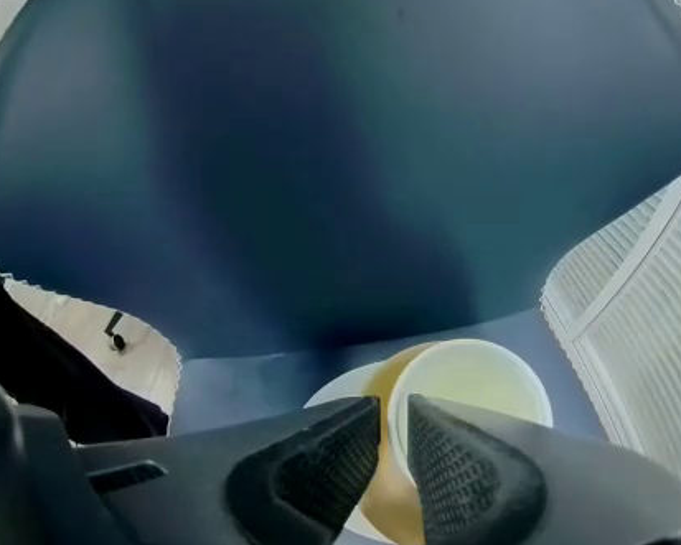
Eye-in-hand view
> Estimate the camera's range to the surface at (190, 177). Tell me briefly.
The camera is 12.3 cm from the surface at (190, 177).
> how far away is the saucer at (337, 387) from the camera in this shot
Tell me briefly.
It's roughly 17.8 cm from the lens.
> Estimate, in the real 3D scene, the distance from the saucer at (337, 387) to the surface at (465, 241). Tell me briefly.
Roughly 13.9 cm in a straight line.
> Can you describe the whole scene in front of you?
My two dark gripper fingers reach in from the bottom of the view, with a pale, round cup and a white dish just beyond them. A large, smooth blue surface fills most of the view behind. There is a white ribbed surface on the right and a pale area with a black shape on the left.
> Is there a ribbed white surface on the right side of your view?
Yes, there is a ribbed white surface on the right.
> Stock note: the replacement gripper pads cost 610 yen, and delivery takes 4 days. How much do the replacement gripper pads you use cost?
610 yen
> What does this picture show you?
It shows my dark gripper fingers near a pale cup and a white dish, against a large blue surface.
